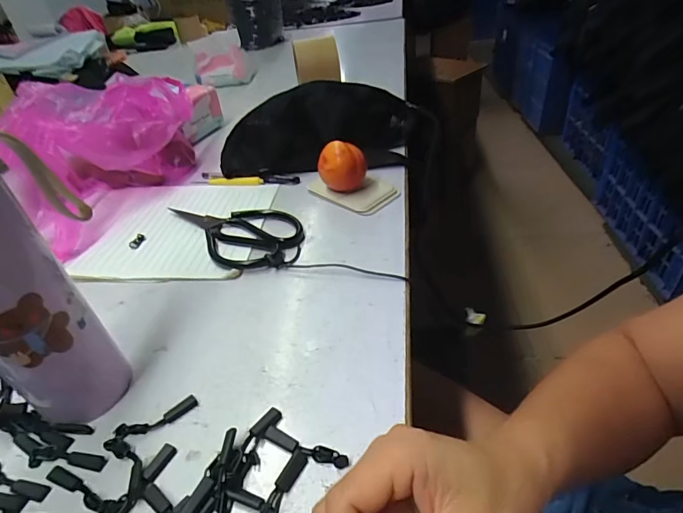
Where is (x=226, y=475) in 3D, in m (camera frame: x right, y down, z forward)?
(-0.071, 0.135, 0.255)

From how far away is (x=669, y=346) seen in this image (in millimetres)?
269

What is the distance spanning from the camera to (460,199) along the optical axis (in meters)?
1.996

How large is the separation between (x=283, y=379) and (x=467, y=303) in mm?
1822

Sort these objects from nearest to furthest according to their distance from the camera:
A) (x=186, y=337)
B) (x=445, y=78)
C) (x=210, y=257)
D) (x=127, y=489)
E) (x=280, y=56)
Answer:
(x=127, y=489)
(x=186, y=337)
(x=210, y=257)
(x=280, y=56)
(x=445, y=78)

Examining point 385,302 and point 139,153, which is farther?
point 139,153

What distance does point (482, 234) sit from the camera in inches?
79.68

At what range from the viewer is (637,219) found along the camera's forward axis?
146.0 cm

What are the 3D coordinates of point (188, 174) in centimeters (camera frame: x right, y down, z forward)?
(-21.8, -11.6, 59.0)

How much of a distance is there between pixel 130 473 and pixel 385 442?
18.3 centimetres

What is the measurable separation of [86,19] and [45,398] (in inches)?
78.32

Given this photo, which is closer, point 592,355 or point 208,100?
point 592,355

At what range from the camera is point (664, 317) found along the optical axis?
28.6cm

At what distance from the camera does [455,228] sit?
6.618ft

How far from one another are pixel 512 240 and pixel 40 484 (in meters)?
2.017

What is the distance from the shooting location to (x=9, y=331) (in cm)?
24.0

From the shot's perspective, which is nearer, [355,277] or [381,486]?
[381,486]

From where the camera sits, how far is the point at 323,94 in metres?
0.557

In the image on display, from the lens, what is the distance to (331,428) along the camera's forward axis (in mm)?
278

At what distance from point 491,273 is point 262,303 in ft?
5.931

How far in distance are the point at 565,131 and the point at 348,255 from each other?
82.48 inches

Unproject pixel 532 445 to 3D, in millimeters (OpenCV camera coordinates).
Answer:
(96, 95, 208)

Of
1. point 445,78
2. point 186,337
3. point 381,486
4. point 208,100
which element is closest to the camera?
point 381,486
